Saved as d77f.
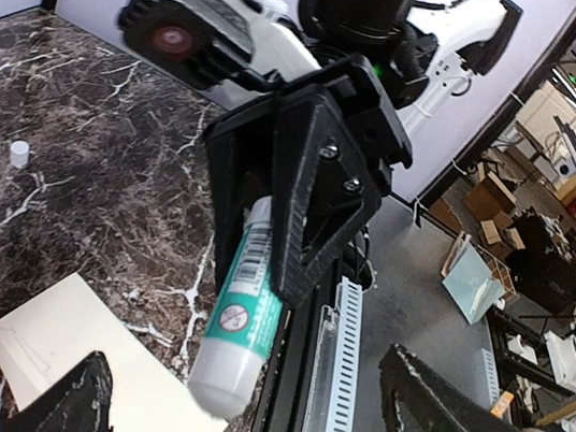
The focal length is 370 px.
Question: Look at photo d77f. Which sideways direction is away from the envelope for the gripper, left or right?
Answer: right

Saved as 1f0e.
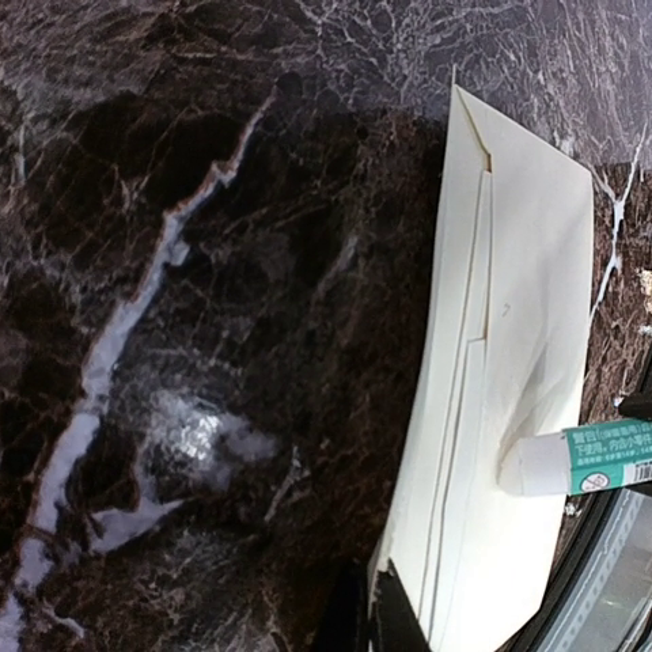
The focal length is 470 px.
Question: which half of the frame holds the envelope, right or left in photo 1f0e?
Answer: right

